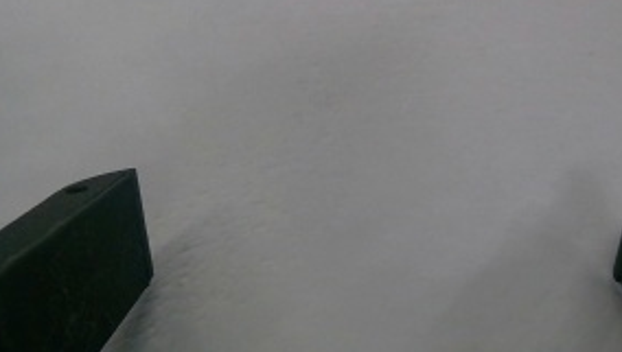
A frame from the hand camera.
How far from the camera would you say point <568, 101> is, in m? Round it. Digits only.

0.12

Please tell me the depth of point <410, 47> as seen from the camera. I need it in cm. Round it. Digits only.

13

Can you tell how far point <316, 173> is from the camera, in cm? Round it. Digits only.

11

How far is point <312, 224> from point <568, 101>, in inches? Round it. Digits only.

3

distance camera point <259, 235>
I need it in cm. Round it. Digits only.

11

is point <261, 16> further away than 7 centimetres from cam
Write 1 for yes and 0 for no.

1

